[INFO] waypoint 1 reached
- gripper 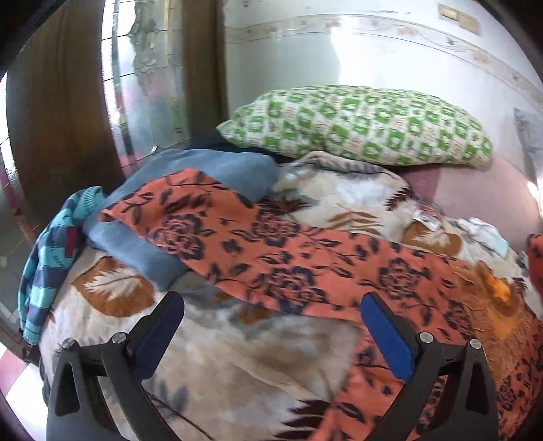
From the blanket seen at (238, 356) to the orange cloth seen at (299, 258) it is 0.144m.
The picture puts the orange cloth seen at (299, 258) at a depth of 0.260m.
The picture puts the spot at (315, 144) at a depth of 0.421m.
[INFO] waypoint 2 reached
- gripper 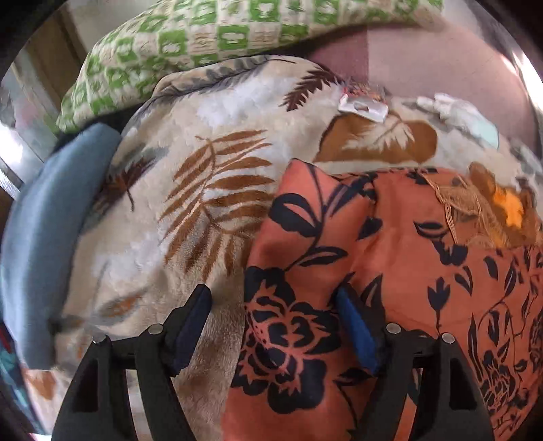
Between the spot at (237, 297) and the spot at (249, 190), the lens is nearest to the spot at (237, 297).
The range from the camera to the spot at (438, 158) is 0.159m.
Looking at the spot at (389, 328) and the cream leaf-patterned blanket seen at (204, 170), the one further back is the cream leaf-patterned blanket seen at (204, 170).
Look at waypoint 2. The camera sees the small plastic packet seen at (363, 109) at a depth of 0.199m.
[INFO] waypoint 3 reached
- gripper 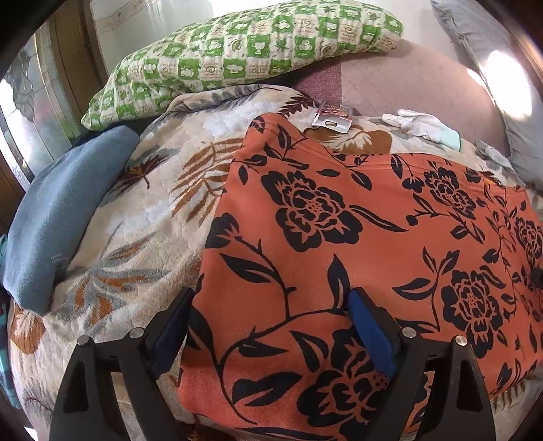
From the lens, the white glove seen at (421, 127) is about 0.278m away.
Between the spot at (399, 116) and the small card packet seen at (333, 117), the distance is 0.144m.
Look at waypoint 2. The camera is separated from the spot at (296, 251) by 0.108m.
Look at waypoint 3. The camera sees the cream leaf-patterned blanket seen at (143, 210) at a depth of 0.202m.
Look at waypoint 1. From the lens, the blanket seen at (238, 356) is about 0.154m away.
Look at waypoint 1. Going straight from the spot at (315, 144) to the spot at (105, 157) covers 0.733m.
